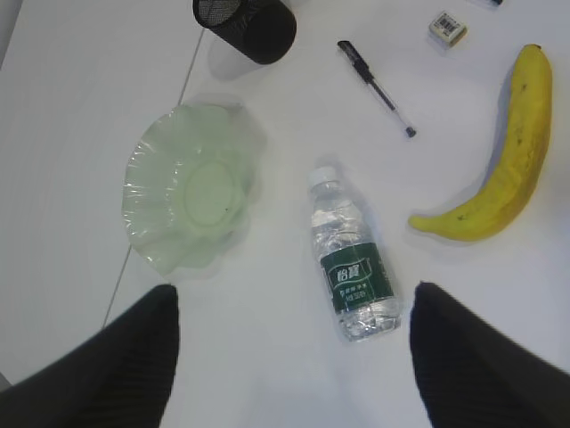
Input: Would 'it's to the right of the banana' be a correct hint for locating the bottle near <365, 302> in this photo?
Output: no
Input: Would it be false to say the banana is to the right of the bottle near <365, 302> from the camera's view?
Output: no
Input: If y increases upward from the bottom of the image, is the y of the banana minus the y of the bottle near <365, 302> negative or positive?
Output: positive
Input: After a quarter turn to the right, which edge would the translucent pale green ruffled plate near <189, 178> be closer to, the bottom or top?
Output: top
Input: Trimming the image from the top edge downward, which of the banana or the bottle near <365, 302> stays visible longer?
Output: the bottle
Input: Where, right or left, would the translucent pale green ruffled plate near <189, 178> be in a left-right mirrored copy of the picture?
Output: right
